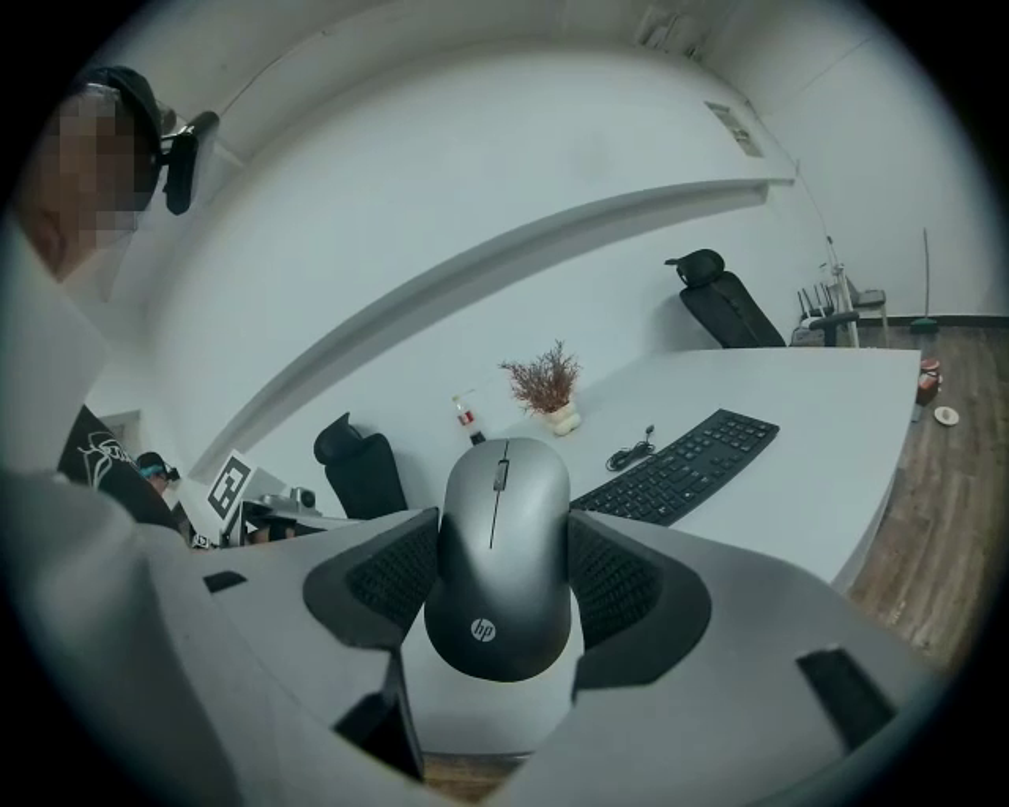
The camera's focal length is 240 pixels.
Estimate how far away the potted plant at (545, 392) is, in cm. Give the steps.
Actual span: about 17.8 cm
Opposite edges: (521, 404), (576, 378)
Span in pixels = sqrt((576 - 521)^2 + (404 - 378)^2) = 61 px
Depth = focal length * actual span / span in pixels = 240 * 17.8 / 61 = 70.0 cm
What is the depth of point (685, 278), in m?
0.766
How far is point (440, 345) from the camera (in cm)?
100.4
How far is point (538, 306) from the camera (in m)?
1.001
